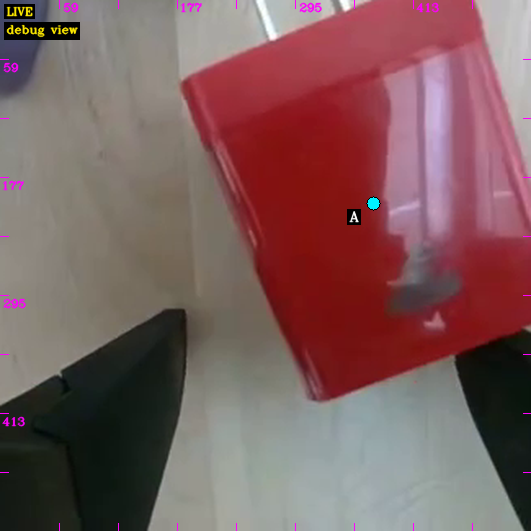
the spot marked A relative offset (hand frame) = 0 cm right, 4 cm up, 3 cm back
